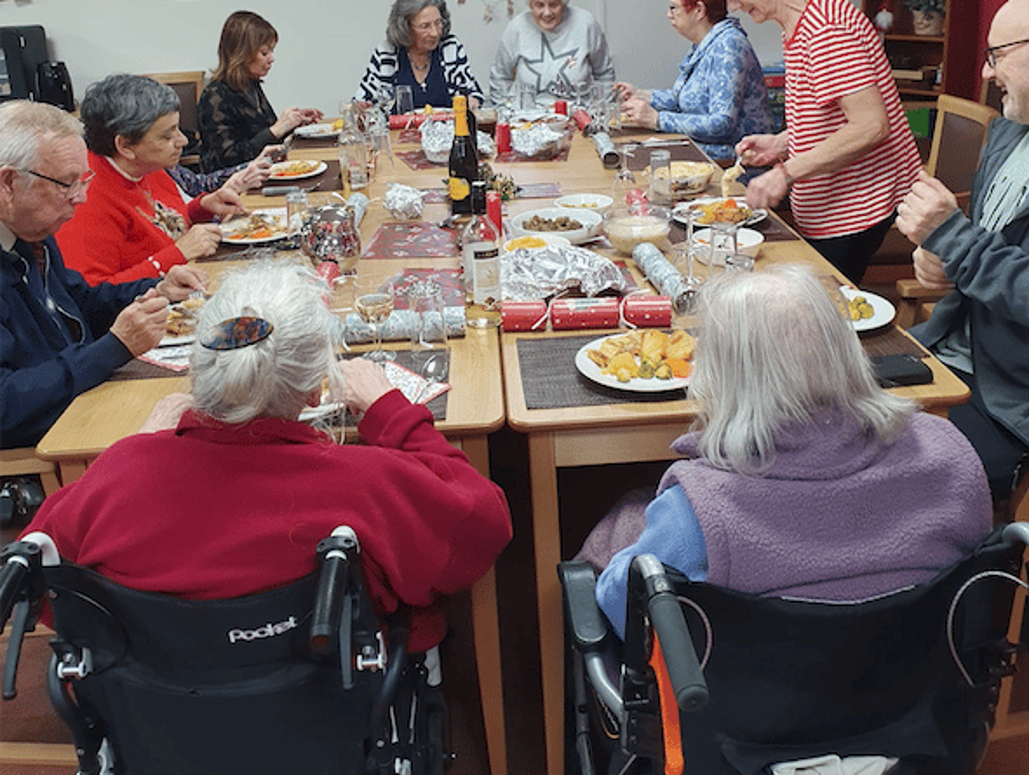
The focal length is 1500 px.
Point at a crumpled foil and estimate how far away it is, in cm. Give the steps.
Location: (558, 272)
Opposite edges: (502, 274), (620, 272)
Span in pixels = √((620 - 502)² + (274 - 272)²) = 118 px
Real span ≈ 25.4 cm
Distance from the camera = focal length × real span / span in pixels = 1500 × 25.4 / 118 = 322.9 cm
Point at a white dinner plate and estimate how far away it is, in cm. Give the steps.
Location: (613, 380)
Opposite edges: (575, 357), (685, 387)
Span in pixels = √((685 - 575)² + (387 - 357)²) = 114 px
Real span ≈ 21.4 cm
Distance from the camera = focal length × real span / span in pixels = 1500 × 21.4 / 114 = 281.6 cm
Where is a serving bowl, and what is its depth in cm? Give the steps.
Location: (559, 216)
Opposite edges: (511, 222), (599, 225)
Span in pixels = √((599 - 511)² + (225 - 222)²) = 88 px
Real span ≈ 21.1 cm
Distance from the camera = focal length × real span / span in pixels = 1500 × 21.1 / 88 = 359.7 cm
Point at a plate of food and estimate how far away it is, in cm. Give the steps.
Location: (639, 361)
Opposite edges: (575, 363), (692, 359)
Span in pixels = √((692 - 575)² + (363 - 359)²) = 117 px
Real span ≈ 22.0 cm
Distance from the camera = focal length × real span / span in pixels = 1500 × 22.0 / 117 = 282.1 cm
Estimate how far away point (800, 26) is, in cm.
391.3
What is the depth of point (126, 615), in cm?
223.9
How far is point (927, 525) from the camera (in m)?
2.27
